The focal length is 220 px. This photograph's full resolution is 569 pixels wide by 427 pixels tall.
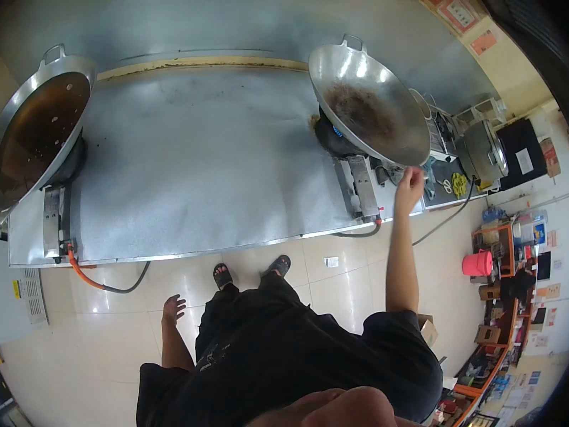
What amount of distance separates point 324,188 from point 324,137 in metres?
0.234

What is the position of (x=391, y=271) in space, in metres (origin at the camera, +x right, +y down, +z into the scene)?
(0.252, 0.135, 0.460)

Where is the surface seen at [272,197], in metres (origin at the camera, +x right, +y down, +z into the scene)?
(-0.039, -0.055, 0.755)

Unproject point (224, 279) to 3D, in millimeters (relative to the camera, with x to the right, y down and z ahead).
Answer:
(-385, 426, 1338)

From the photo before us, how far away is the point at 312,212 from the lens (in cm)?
78.3

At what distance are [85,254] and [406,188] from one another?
3.134 feet

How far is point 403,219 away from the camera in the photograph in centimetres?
45.3

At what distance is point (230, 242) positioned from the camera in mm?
667

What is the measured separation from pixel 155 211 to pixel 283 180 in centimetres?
45.2

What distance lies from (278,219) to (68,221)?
76.8cm

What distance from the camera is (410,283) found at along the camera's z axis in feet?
1.394

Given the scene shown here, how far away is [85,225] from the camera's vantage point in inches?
19.98

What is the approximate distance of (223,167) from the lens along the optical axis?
73.8 centimetres

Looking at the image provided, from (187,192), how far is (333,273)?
1393mm

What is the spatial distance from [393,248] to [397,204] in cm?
10.2

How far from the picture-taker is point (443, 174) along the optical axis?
116.6 cm

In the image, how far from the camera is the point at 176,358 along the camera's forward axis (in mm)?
398

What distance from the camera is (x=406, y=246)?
448mm
